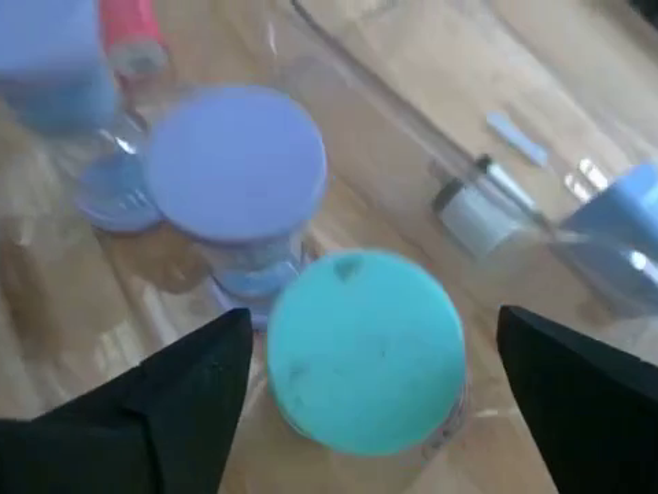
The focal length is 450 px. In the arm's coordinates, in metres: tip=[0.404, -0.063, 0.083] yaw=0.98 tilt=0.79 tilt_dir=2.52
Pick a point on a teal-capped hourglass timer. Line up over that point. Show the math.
Teal-capped hourglass timer: pixel (363, 351)
Spot straight below the gripper: (385, 323)
Offset right in the image ≈ -0.007 m
Offset up in the image ≈ -0.009 m
Image right, in the arm's axes = (cos(yaw), sin(yaw)) = (cos(0.98), sin(0.98)) = (0.557, 0.830)
Image up, in the arm's axes = (-sin(yaw), cos(yaw)) = (-0.830, 0.557)
Move = offset right × image right + offset up × image up = -0.007 × (0.557, 0.830) + (-0.009) × (-0.830, 0.557) = (0.004, -0.011) m
Target = tip + move = (0.404, -0.063) + (0.004, -0.011) = (0.408, -0.074) m
Distance to move = √(0.004² + (-0.011)²) = 0.012 m
Lined up already (within 0.02 m)? 0.012 < 0.02, so yes
